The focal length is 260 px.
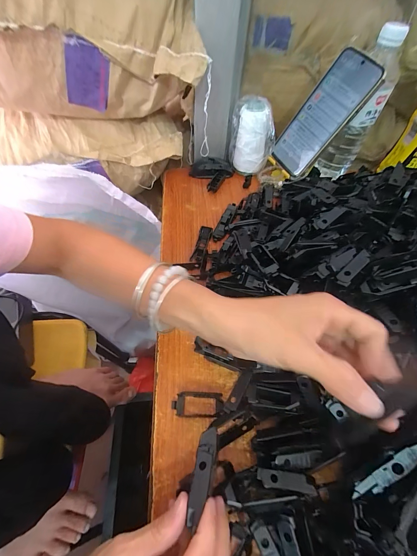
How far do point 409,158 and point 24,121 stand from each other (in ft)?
2.255

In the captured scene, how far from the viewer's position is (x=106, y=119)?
468 millimetres

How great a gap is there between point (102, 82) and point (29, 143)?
7.86 inches

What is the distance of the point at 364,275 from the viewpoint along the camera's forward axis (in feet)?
0.831

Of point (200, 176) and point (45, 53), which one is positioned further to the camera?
point (200, 176)

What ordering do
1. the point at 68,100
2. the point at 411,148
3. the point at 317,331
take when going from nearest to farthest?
the point at 317,331 → the point at 68,100 → the point at 411,148

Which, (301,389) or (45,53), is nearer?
(301,389)

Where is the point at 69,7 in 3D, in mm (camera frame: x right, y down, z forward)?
(-169, -329, 314)

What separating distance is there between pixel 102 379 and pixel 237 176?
1.464 feet

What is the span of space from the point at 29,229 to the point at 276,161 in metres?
0.384

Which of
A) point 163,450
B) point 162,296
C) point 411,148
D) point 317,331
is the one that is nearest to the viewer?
point 317,331

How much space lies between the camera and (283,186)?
45.1 cm

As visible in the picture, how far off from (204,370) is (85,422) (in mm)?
205

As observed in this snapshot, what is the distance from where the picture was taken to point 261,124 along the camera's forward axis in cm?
41.8

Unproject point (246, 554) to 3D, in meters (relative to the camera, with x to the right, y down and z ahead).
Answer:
(0.029, 0.210, 0.196)

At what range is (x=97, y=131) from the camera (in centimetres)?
47.2

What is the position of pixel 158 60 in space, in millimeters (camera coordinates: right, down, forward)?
(-66, -285, 337)

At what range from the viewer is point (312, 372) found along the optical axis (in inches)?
5.98

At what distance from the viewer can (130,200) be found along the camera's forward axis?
44.1 cm

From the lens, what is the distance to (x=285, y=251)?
0.999 ft

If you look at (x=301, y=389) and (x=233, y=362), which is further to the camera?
(x=233, y=362)

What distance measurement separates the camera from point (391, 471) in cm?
18.3

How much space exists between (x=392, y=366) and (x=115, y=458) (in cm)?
57.5
